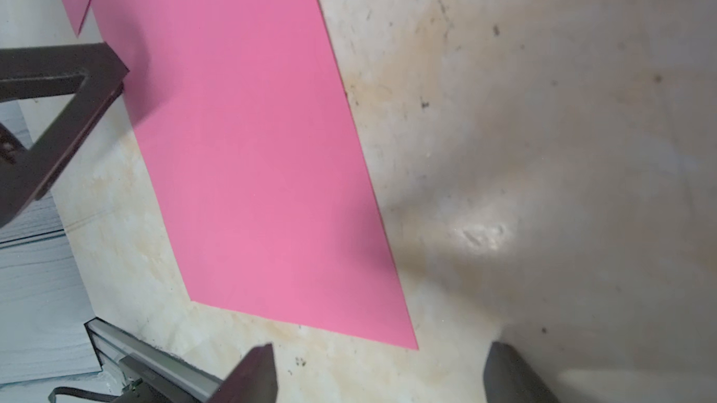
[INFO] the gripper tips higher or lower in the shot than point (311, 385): Higher
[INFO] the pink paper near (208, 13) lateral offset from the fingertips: Left by 7 centimeters
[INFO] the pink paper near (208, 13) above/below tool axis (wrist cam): Up by 7 centimeters
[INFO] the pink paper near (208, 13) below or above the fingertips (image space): Above
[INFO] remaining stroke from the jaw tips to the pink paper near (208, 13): 8 centimeters
